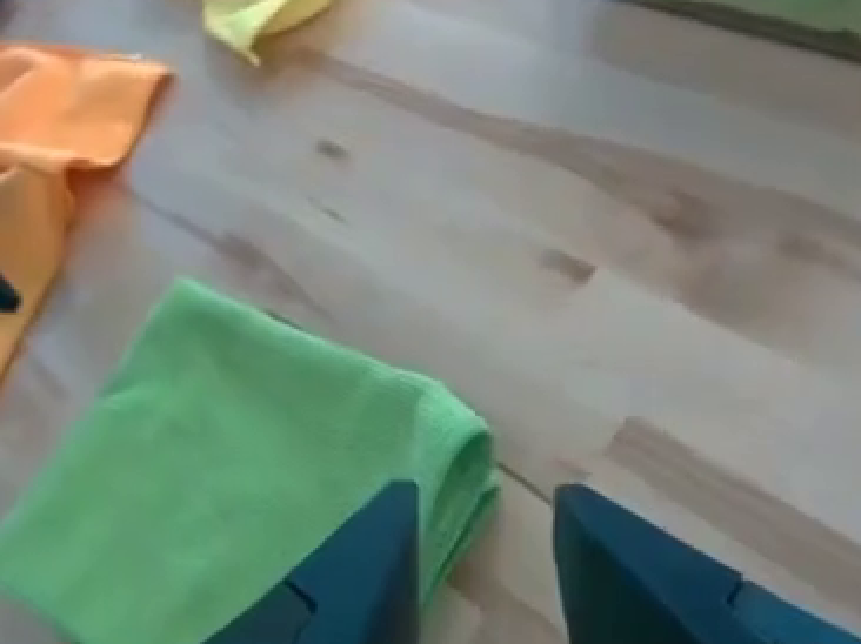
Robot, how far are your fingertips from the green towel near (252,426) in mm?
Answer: approx. 220 mm
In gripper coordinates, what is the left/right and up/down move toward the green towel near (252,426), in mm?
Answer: left by 84 mm, down by 70 mm
